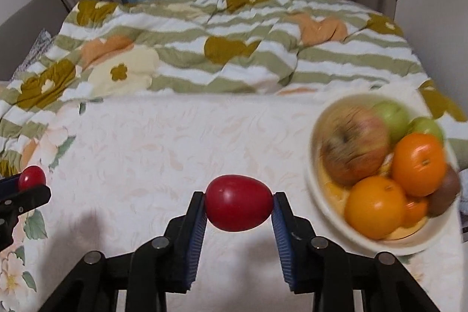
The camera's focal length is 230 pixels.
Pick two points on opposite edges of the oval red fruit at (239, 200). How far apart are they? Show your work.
Real size ≈ 2.9 cm
Opposite edges: (239, 175), (239, 231)
Size in the image = 231 − 175 = 56 px
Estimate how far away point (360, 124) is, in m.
0.178
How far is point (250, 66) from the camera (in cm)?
55.1
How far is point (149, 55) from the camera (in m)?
0.675
